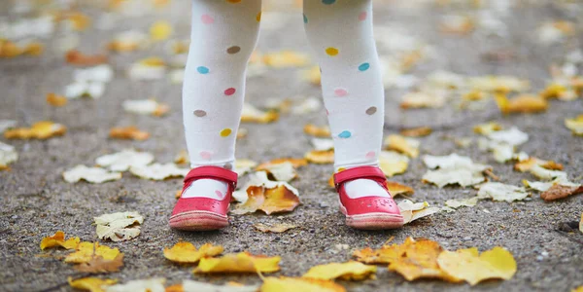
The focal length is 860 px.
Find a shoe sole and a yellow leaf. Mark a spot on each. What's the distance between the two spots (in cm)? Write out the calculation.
Shoe sole: pixel (373, 220), depth ≈ 91.3 cm
Yellow leaf: pixel (239, 264), depth ≈ 82.9 cm
Gap across the image ≈ 14.2 cm
Depth gap = 91.3 - 82.9 = 8.4 cm
Distance = √(gap across the image² + depth gap²) = √(14.2² + 8.4²) = 16.5 cm
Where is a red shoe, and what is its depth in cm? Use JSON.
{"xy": [203, 205], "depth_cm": 92.9}
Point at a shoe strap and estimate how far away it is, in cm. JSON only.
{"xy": [360, 174], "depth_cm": 95.0}
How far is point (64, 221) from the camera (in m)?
0.989
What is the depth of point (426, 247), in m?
0.865
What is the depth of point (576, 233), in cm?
90.5
